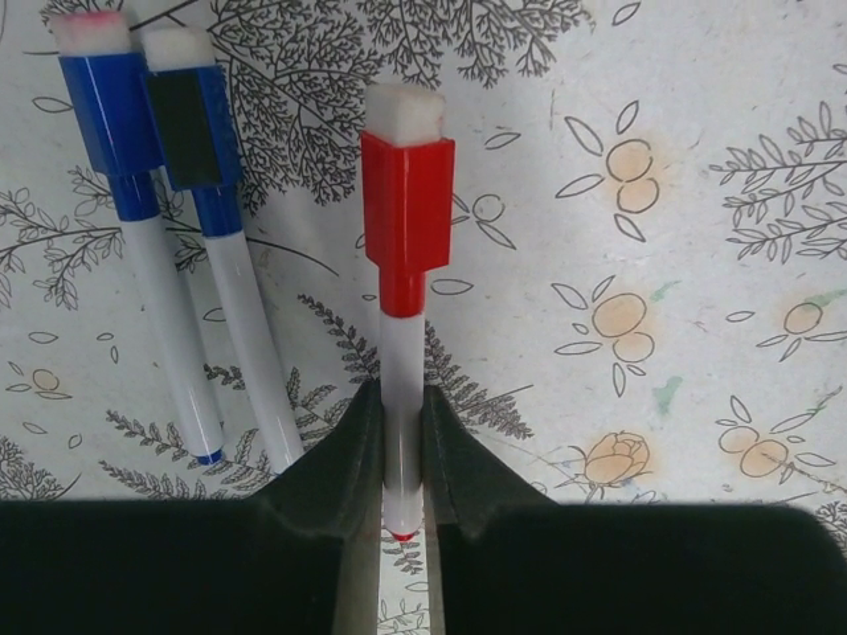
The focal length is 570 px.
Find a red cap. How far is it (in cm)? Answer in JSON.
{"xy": [406, 172], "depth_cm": 9.3}
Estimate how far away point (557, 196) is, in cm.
12.6
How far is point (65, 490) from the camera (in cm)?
17.7
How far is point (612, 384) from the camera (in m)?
0.146
